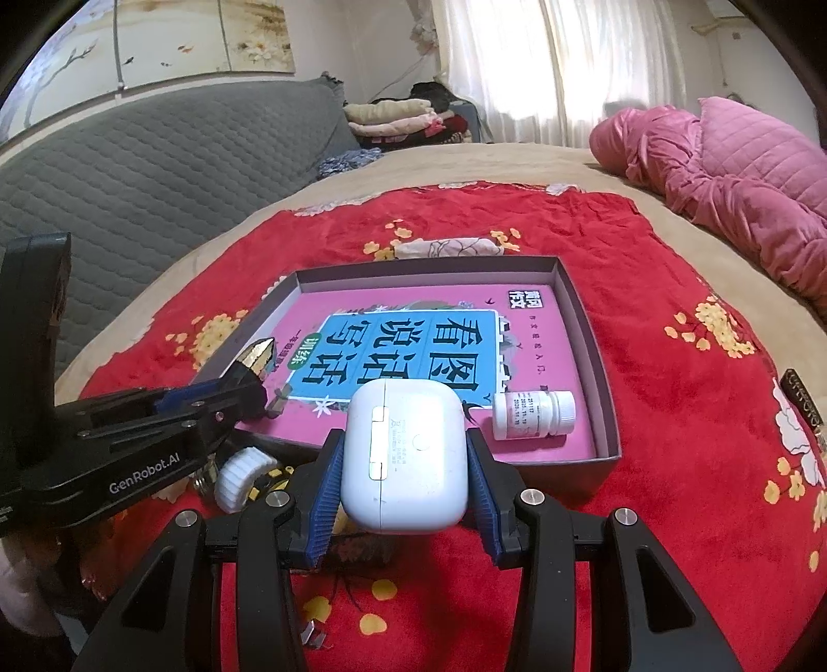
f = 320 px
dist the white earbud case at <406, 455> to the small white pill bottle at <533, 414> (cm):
9.1
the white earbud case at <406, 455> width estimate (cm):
4.1
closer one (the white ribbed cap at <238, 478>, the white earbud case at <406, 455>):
white earbud case
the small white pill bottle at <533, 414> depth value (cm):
15.9
